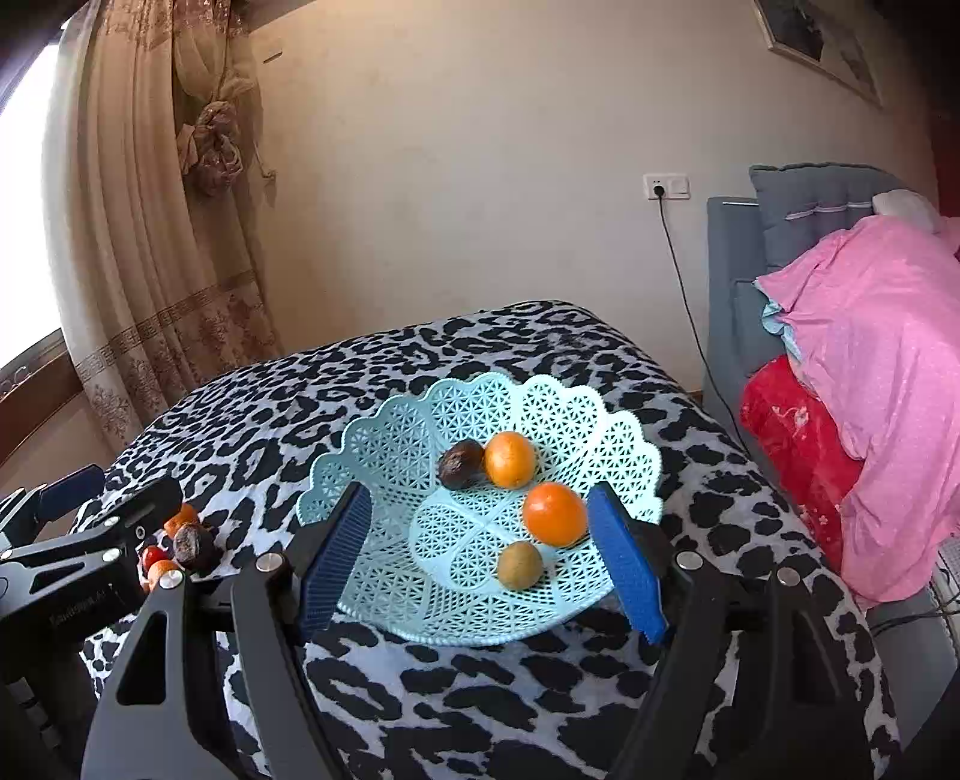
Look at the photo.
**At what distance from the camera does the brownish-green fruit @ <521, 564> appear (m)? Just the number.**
0.182

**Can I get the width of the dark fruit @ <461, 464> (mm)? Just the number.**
30

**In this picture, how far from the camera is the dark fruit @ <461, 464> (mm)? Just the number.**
248

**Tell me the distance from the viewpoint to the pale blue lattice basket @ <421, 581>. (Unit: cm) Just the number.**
20.1

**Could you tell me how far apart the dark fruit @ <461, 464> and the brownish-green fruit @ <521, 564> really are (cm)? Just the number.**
8.6

